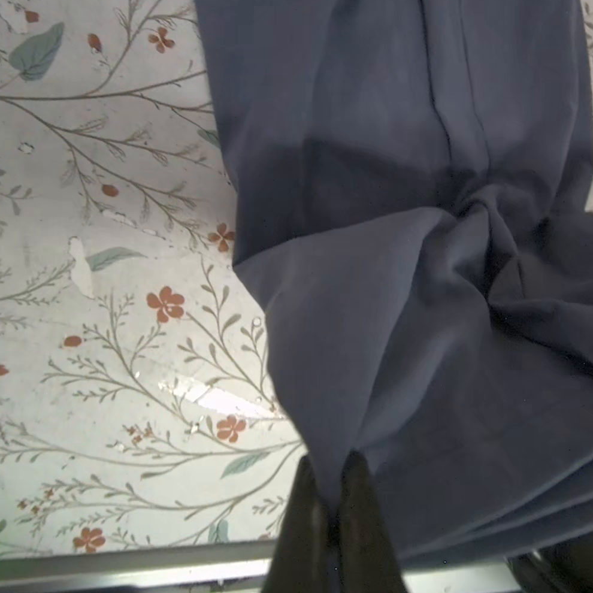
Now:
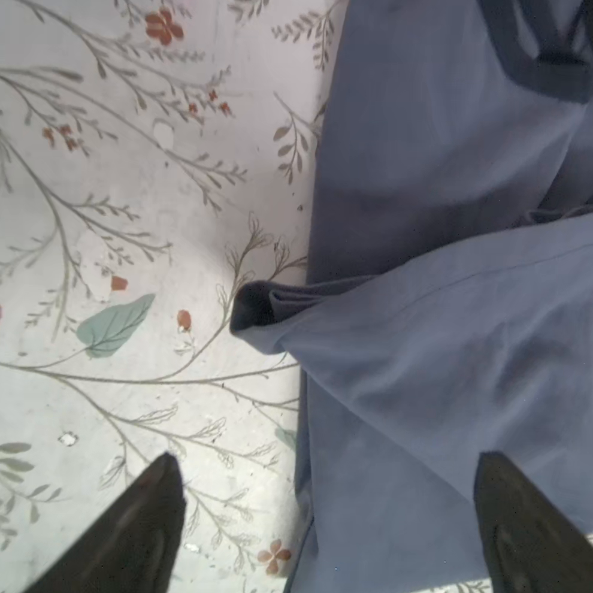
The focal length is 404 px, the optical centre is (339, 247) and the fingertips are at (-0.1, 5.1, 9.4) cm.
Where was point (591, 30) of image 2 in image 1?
out of view
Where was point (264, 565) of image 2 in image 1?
[215, 244]
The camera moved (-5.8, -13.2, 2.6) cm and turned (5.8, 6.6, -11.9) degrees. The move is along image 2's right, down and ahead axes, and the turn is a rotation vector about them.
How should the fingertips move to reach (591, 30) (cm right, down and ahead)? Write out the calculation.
Match in image 1: out of view, so can't triangulate
Estimated depth ≈ 21.3 cm
Right of the camera ≈ 13.5 cm
Down from the camera ≈ -10.8 cm
From the fingertips = (right, down, depth) - fingertips = (13.5, -10.8, 21.3) - (-0.1, 5.1, 9.4) = (13.6, -15.9, 11.9) cm
Would closing now pinch that exact spot? no
